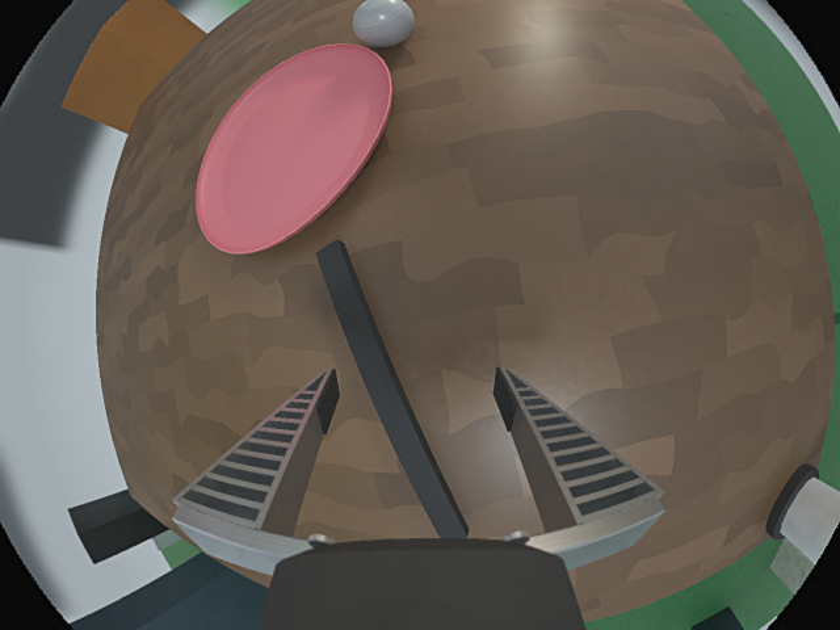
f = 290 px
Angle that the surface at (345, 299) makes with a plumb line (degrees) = 90
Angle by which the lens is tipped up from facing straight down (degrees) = 15
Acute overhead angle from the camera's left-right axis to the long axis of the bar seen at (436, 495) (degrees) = 66
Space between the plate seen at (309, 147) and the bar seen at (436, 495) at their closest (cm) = 2.1
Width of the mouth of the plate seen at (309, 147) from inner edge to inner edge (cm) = 22.9
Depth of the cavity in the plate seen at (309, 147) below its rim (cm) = 1.8
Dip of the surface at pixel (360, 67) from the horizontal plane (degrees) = 21
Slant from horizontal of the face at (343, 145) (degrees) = 0
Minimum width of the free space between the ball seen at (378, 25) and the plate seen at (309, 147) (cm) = 0.5
